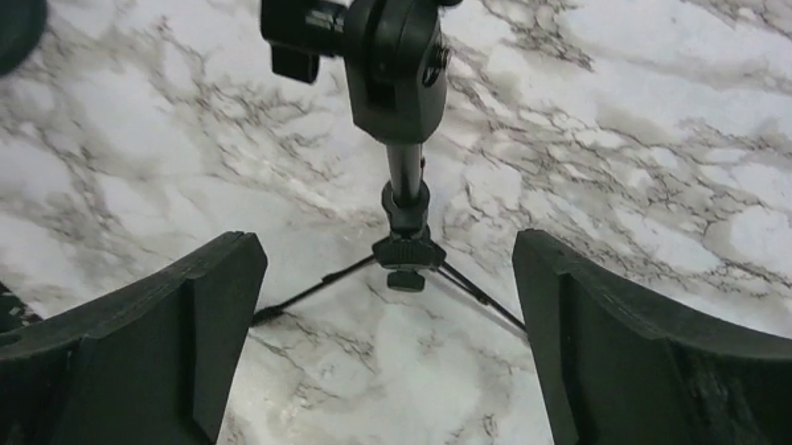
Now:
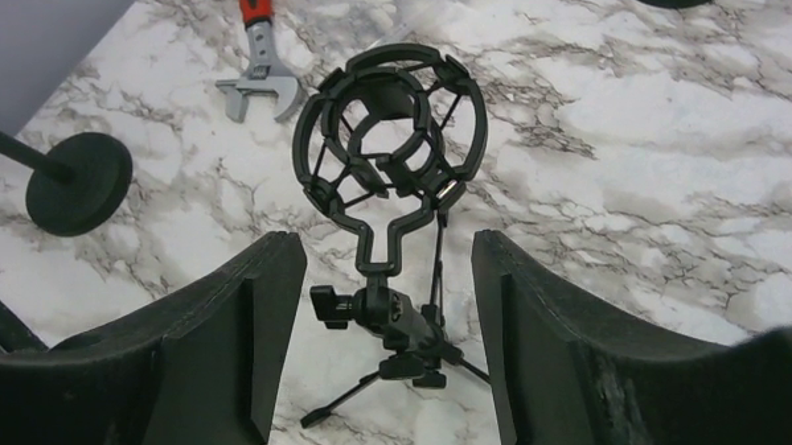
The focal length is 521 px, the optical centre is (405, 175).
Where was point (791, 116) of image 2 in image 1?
[788, 54]
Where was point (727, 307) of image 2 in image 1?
[705, 233]
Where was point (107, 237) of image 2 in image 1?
[12, 93]
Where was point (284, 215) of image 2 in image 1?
[240, 91]
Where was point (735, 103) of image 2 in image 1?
[737, 33]
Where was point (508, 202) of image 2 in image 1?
[496, 105]
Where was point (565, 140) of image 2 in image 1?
[563, 47]
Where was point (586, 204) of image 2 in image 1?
[578, 116]
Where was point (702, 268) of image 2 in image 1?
[686, 194]
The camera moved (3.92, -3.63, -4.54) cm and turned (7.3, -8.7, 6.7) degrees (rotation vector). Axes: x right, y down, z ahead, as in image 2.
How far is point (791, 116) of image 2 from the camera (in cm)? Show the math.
Match in image 1: (788, 54)
Lens distortion: small
Without the rotation = (788, 54) rotated by (-7.3, 8.7, -6.7) degrees = (896, 58)
Disparity in x = 896 - 791 = 105 px
Pixels from centre = 896 - 405 = 491 px
Depth = (focal length * move right - pixels from centre * move ahead) / disparity = (521 * 3.92 - 491 * (-4.54)) / 105 = (2042.32 - (-2229.14)) / 105 = 4271.46 / 105 = 40.7 cm
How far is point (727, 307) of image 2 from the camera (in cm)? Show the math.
Match in image 1: (705, 233)
Lens distortion: small
Without the rotation = (705, 233) rotated by (-7.3, 8.7, -6.7) degrees = (839, 266)
Disparity in x = 839 - 727 = 112 px
Pixels from centre = 839 - 405 = 434 px
Depth = (focal length * move right - pixels from centre * move ahead) / disparity = (521 * 3.92 - 434 * (-4.54)) / 112 = (2042.32 - (-1970.36)) / 112 = 4012.68 / 112 = 35.8 cm
